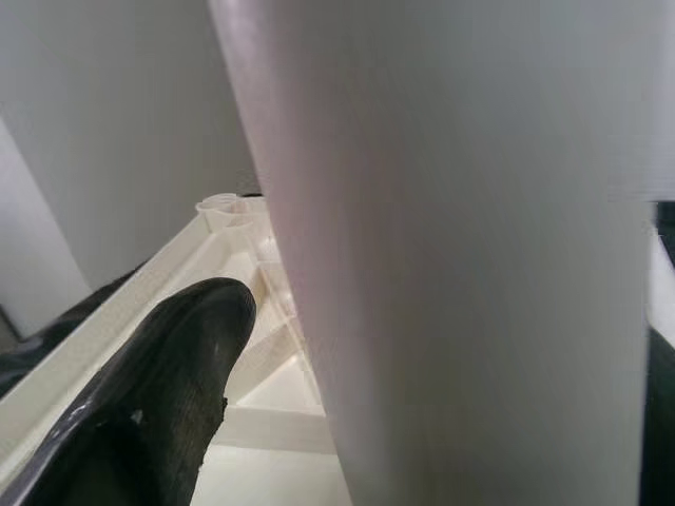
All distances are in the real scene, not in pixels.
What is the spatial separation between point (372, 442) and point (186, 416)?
3.0 centimetres

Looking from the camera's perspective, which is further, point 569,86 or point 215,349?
point 215,349

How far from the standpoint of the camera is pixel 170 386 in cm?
6.6

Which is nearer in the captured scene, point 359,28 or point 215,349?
point 359,28

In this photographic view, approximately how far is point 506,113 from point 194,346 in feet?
0.196

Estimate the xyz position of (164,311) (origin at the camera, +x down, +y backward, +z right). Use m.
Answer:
(0.011, -0.077, -0.032)

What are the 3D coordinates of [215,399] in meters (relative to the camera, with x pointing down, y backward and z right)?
(0.028, -0.078, -0.022)

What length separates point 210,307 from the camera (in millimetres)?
80

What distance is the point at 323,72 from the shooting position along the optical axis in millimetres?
44

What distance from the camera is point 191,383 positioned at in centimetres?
7.0

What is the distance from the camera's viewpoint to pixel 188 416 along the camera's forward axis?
0.069 metres

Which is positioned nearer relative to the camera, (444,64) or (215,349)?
(444,64)

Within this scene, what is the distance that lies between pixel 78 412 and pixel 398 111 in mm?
59

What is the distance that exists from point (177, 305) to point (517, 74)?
0.216 feet

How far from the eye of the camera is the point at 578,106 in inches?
1.64

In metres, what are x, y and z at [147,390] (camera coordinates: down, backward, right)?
(0.021, -0.062, -0.028)

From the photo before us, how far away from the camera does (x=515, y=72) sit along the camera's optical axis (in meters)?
0.040

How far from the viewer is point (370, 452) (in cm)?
6.5

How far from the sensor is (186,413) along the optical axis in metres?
0.069
